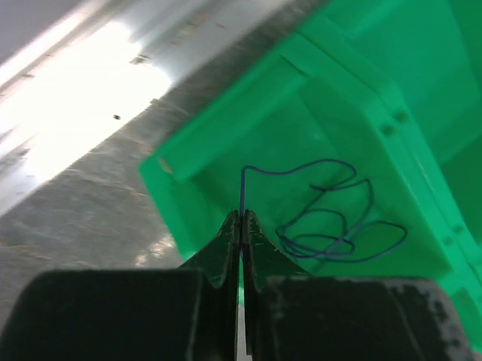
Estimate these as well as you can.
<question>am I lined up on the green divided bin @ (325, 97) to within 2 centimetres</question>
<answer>no</answer>
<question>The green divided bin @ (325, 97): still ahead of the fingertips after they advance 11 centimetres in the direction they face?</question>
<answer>no</answer>
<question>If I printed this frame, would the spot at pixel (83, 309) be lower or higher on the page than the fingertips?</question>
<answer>lower</answer>
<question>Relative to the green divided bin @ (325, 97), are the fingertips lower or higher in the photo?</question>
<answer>lower</answer>
